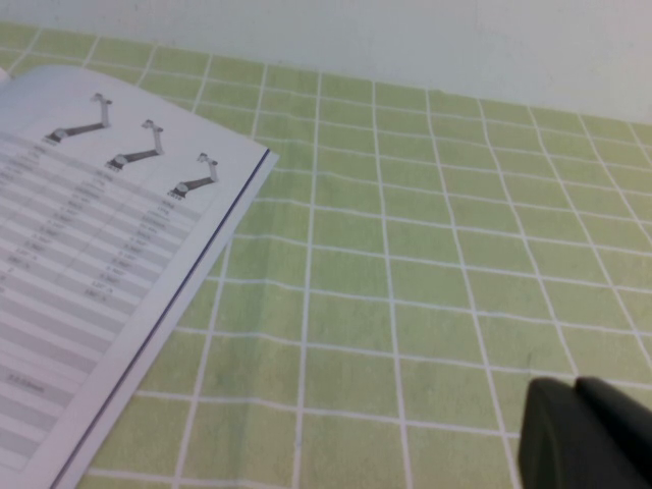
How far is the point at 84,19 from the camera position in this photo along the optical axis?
538mm

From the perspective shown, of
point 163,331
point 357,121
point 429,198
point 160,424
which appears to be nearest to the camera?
point 160,424

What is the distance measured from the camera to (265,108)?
49.3 centimetres

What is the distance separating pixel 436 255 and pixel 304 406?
14.9cm

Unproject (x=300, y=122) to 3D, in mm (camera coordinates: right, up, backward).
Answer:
(-16, 110, -485)

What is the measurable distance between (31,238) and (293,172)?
7.03 inches

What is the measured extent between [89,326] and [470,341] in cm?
19.5

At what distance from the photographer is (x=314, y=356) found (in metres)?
0.31

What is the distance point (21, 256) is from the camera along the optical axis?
0.31 metres

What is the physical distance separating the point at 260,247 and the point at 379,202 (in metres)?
0.10

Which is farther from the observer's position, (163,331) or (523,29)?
(523,29)

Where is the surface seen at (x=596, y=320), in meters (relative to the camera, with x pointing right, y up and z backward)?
(0.161, -0.035, -0.362)

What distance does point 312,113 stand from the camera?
500mm

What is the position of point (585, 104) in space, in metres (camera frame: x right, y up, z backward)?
(0.245, 0.146, -0.573)

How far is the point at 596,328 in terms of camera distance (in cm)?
35.6

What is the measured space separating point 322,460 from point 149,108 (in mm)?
294

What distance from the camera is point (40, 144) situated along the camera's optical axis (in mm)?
372

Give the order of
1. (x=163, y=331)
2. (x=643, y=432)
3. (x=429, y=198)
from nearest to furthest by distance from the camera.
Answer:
(x=643, y=432) < (x=163, y=331) < (x=429, y=198)

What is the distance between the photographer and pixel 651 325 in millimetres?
366

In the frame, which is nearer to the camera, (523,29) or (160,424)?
(160,424)

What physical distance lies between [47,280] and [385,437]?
180mm

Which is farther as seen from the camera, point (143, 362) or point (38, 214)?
point (38, 214)

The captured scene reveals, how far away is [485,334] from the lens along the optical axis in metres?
0.34
